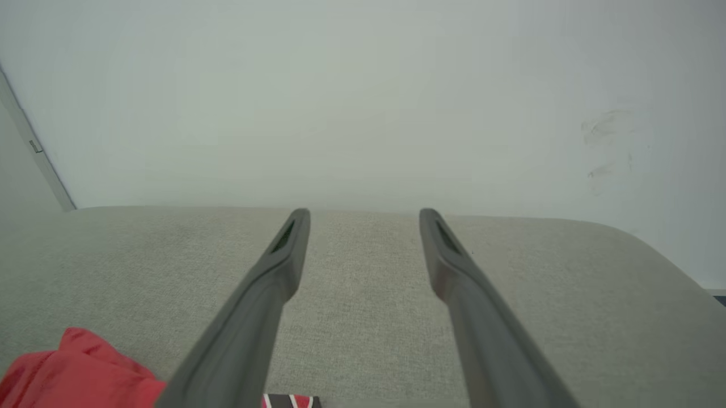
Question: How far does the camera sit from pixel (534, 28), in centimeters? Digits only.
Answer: 46.9

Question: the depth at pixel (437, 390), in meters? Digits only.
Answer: 0.210

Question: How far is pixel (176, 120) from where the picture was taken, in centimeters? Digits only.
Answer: 65.2

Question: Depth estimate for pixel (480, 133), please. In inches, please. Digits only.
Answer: 22.1

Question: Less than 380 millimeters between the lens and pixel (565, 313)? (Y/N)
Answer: Y

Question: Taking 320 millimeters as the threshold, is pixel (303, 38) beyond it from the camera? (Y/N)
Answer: Y

